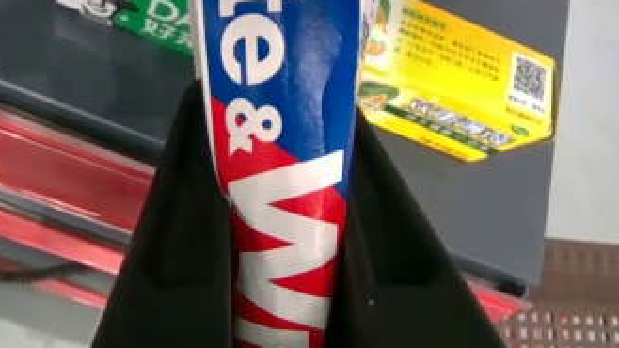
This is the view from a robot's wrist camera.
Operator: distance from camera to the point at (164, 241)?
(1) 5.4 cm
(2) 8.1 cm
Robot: (2)
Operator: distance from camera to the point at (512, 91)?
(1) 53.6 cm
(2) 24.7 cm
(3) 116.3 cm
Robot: (2)
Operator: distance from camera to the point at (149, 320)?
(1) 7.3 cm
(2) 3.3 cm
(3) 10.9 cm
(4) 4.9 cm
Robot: (1)
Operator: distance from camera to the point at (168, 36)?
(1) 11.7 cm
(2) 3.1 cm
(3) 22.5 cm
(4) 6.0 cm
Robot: (3)
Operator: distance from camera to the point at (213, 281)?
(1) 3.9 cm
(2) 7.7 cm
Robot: (2)
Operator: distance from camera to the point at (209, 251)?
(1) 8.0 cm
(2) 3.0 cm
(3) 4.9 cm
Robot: (1)
